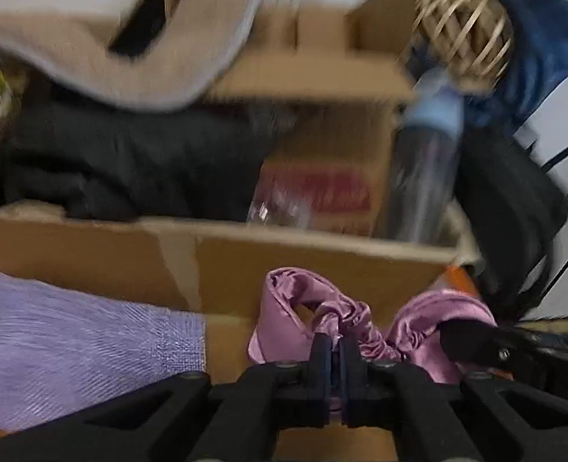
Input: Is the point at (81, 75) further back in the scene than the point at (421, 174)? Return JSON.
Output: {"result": false}
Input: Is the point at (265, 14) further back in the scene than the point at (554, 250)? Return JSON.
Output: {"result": true}
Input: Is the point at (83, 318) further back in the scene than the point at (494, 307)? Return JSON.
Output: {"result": false}
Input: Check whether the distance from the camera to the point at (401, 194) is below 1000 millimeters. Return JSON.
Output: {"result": true}
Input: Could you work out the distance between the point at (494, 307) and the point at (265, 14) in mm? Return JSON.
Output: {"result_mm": 486}
